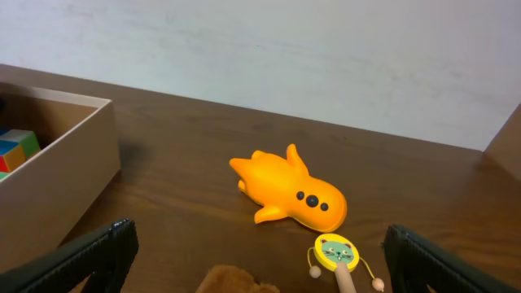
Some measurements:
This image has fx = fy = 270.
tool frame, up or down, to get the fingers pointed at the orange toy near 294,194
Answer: down
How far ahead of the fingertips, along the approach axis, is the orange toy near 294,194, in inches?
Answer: 7.1
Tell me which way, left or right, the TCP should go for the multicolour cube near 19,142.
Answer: left
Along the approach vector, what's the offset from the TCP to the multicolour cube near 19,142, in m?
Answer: 0.201
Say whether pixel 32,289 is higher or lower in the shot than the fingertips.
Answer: lower
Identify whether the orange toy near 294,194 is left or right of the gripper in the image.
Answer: right
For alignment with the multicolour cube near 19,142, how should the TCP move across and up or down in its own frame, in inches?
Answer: left 10.8 and down 2.0
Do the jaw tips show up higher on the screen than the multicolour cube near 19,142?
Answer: no
